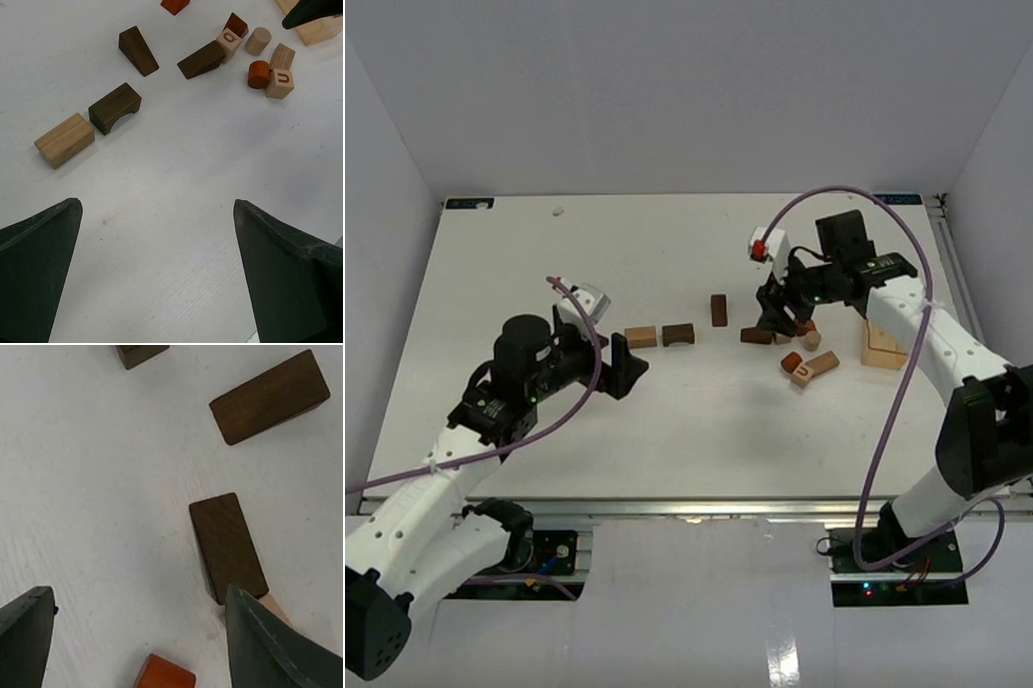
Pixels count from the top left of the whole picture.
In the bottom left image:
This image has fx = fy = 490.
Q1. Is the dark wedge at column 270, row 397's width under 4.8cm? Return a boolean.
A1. True

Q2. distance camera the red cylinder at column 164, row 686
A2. 27.1cm

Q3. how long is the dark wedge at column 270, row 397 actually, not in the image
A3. 6.4cm

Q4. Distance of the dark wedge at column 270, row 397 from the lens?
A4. 28.1cm

